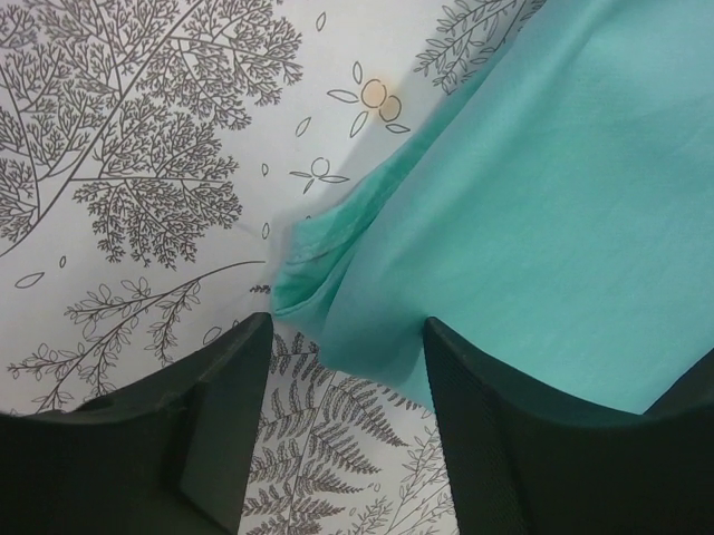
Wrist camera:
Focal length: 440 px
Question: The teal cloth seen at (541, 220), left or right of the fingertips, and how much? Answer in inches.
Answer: 2.8 in right

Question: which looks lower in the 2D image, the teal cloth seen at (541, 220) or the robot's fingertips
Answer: the robot's fingertips

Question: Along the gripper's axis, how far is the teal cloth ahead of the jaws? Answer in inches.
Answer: around 1.3 in

